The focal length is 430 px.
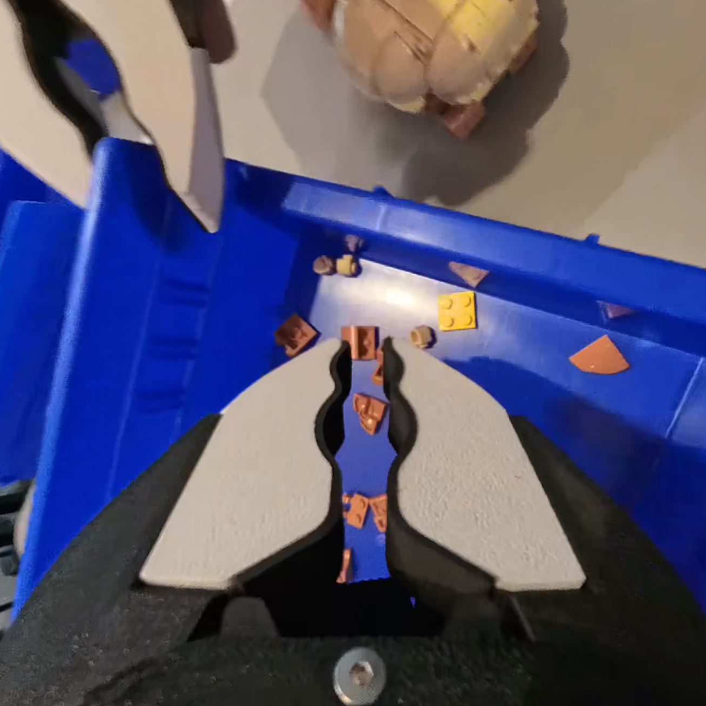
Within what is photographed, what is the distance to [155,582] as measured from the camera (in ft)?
0.202

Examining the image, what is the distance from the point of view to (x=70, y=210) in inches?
13.23

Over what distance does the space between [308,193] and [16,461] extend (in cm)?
42.6

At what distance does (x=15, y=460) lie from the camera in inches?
16.47

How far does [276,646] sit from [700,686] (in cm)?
5.1

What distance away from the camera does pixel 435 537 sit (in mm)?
66

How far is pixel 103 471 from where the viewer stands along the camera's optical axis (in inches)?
6.85

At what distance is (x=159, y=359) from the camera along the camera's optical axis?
17.9 cm

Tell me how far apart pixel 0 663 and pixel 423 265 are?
0.568 ft

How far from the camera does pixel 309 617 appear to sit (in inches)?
7.19

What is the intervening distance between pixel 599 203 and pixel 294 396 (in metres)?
0.165

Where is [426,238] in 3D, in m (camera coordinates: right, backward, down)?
(0.026, -0.154, -0.039)

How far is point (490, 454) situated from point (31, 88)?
6.28 inches

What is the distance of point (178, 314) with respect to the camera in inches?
7.11

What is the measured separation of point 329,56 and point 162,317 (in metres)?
0.200

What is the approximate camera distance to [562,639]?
5.3 centimetres

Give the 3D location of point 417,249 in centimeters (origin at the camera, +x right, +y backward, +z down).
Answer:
(2.4, -16.1, -3.7)

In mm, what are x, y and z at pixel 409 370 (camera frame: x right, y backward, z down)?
(15, -109, 5)
